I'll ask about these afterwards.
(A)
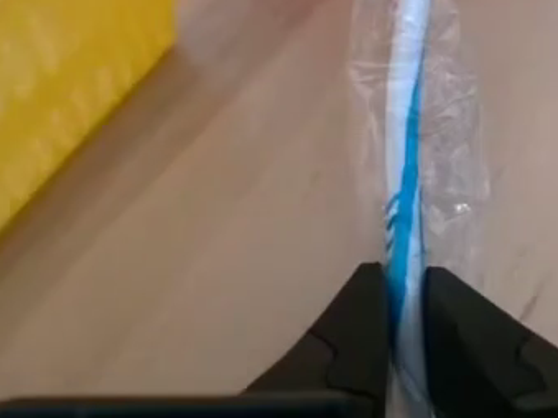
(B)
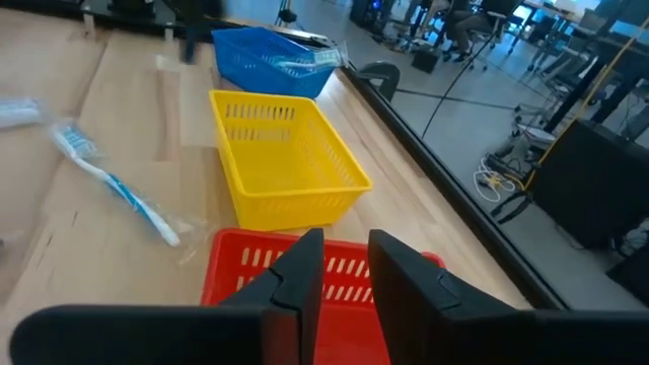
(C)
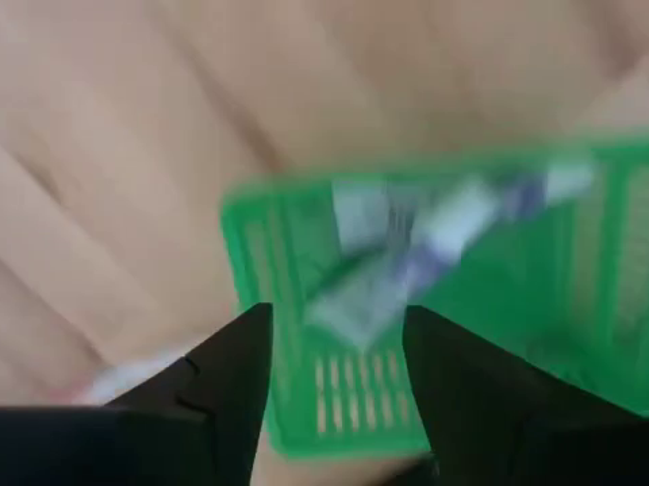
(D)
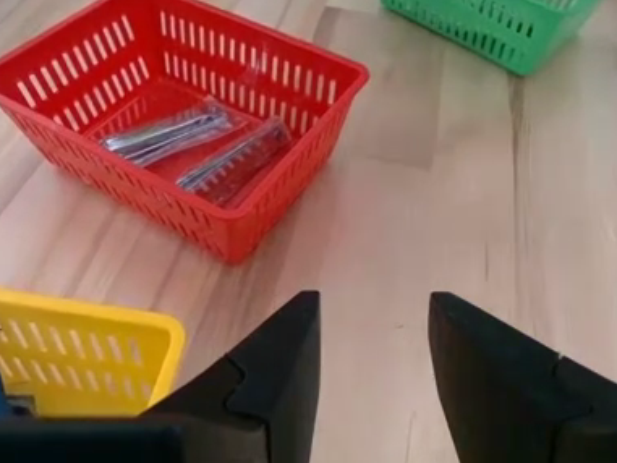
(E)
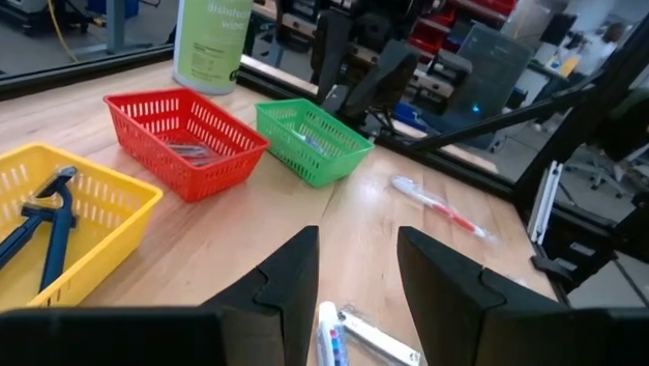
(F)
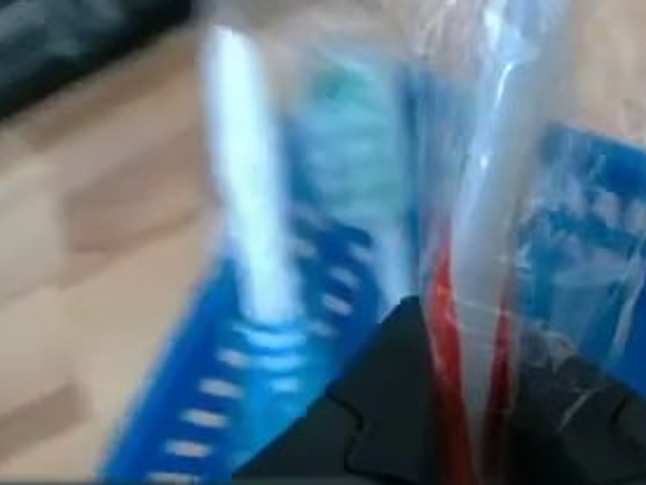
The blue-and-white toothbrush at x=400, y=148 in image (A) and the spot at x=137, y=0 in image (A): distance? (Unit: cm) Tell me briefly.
They're about 6.7 centimeters apart.
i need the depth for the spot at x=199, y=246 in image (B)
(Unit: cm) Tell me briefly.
Around 24.8 centimeters.
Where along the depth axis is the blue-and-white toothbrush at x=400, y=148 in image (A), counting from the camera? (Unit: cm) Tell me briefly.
12.8 centimeters.
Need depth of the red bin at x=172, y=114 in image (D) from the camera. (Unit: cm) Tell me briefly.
Looks like 30.9 centimeters.
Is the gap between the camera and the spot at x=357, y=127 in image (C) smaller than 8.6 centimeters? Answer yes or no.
no
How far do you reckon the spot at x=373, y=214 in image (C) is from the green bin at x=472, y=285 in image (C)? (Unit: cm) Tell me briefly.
Best guess: 6.2 centimeters.
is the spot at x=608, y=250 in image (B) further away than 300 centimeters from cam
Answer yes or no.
no
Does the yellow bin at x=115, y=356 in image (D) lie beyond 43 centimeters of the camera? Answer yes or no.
no
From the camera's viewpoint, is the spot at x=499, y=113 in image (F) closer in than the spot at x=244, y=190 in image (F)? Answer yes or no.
yes
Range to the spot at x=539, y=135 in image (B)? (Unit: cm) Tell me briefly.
Approximately 266.0 centimeters.
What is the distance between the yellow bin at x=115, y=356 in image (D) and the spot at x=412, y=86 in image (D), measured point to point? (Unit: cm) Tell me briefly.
Roughly 24.4 centimeters in a straight line.
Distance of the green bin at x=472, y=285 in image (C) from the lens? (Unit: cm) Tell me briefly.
20.3 centimeters from the camera.
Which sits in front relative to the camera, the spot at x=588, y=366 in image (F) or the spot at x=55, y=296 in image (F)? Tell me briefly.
The spot at x=588, y=366 in image (F), by the look of it.
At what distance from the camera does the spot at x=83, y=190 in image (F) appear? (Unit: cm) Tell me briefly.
About 25.2 centimeters.
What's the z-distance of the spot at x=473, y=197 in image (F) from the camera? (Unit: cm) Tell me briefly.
Its depth is about 12.2 centimeters.
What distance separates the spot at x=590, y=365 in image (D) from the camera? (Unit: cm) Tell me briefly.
It's 22.3 centimeters away.
